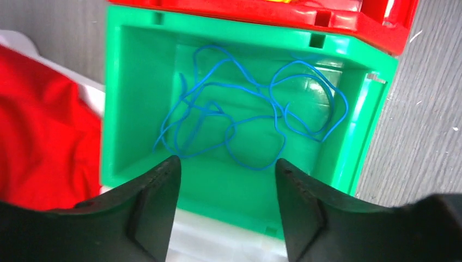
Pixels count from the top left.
The off-center distance of the red plastic bin at <381, 16> from the gripper centerline is 90 mm to the right.
The range from the camera to the green bin at <154, 37> is 170 mm.
The forward offset of the red plastic bin at <381, 16> from the gripper's fingertips along the approach axis is 57 mm.
Laterally, the green bin at <154, 37> lies away from the gripper tips by 53 mm to the left.
